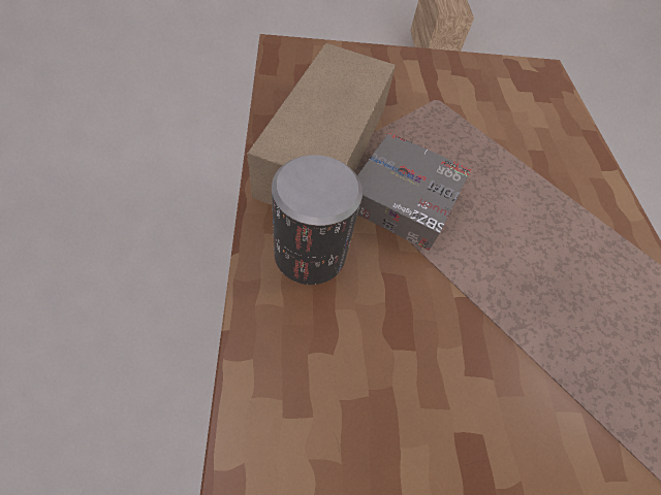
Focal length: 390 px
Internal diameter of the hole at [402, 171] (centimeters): 1.2
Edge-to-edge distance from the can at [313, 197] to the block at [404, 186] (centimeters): 3.5
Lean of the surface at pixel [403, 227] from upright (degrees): 0
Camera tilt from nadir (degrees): 32
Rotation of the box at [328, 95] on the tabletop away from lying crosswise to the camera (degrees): 69
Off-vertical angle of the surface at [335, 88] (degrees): 90
